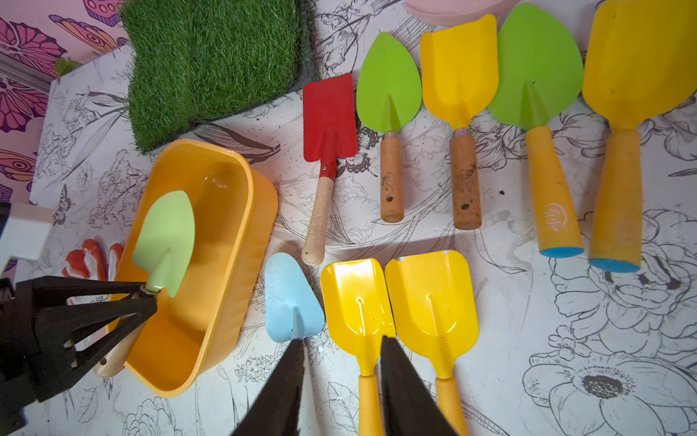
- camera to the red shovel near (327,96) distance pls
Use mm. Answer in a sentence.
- The red shovel near (327,96) sits 286 millimeters from the camera.
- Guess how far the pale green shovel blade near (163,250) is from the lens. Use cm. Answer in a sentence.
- Seen from the camera, the pale green shovel blade near (163,250) lies at a depth of 22.5 centimeters.
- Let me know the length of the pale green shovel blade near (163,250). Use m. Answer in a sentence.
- The true length of the pale green shovel blade near (163,250), not its pixel size, is 0.095 meters.
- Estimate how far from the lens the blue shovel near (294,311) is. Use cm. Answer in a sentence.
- The blue shovel near (294,311) sits 27.6 centimeters from the camera.
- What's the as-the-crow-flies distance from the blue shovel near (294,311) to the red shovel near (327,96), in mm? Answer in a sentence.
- The straight-line distance between the blue shovel near (294,311) and the red shovel near (327,96) is 233 millimeters.
